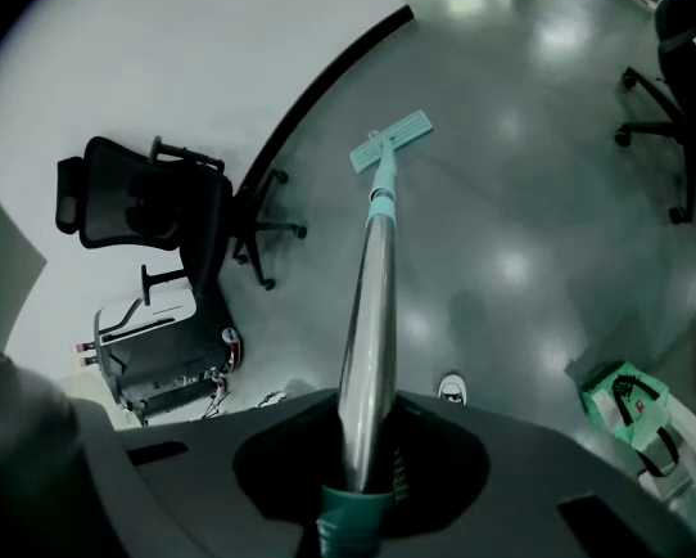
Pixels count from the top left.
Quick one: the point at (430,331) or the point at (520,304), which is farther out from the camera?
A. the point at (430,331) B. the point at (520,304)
A. the point at (430,331)
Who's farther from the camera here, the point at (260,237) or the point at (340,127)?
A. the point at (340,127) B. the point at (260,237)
B. the point at (260,237)
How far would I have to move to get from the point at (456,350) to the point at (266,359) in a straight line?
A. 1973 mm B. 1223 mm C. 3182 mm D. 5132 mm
B. 1223 mm
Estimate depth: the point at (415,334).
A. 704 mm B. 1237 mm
A. 704 mm
